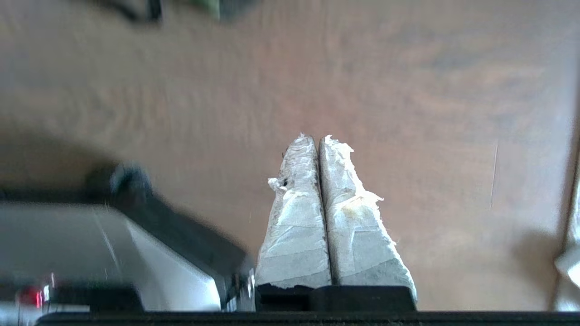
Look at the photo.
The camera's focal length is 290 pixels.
Looking through the camera, the spot at 222,73 is about 21.1 inches away.
The distance from the camera to the spot at 70,218 is 13.0 inches.
Going straight from the spot at 100,26 to the spot at 75,153 covers 9.8 inches.
The depth of the spot at 100,26 is 20.8 inches.
The picture puts the spot at 75,153 at a depth of 22.9 inches.
The spot at 118,112 is at a depth of 22.1 inches.
The distance separating the spot at 140,238 and the spot at 27,88 is roughly 18.3 inches.
The spot at 140,238 appears at a camera distance of 13.1 inches.
